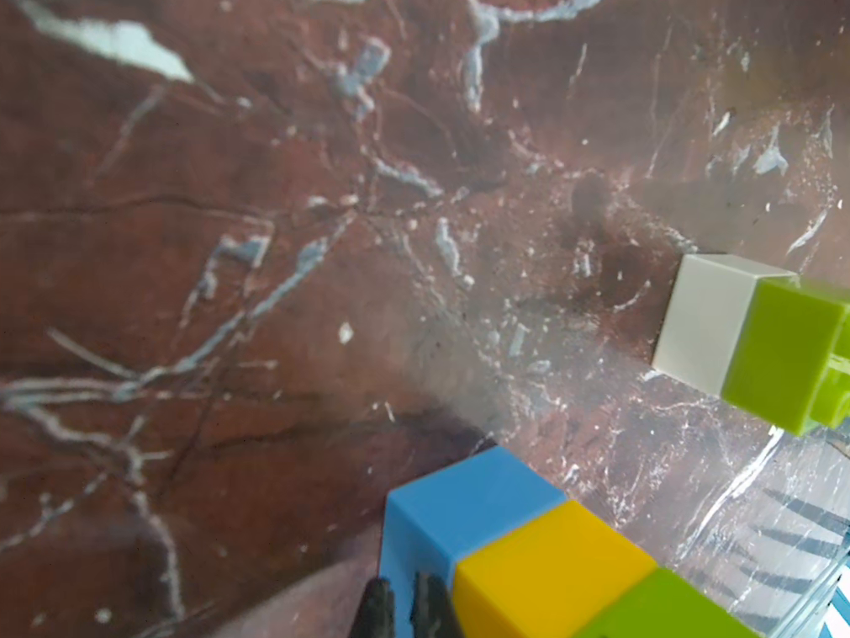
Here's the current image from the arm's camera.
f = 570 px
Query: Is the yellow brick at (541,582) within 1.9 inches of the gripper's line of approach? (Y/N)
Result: Y
